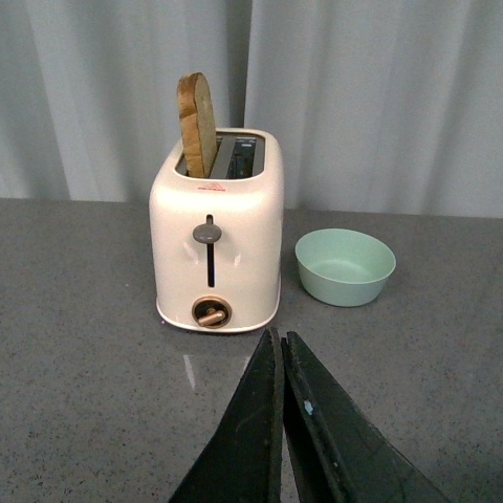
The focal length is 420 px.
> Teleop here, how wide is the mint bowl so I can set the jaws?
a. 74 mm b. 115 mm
b
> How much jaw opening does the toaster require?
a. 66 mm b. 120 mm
b
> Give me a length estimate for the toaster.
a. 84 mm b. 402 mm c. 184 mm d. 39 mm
c
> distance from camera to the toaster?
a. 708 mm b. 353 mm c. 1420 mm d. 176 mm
b
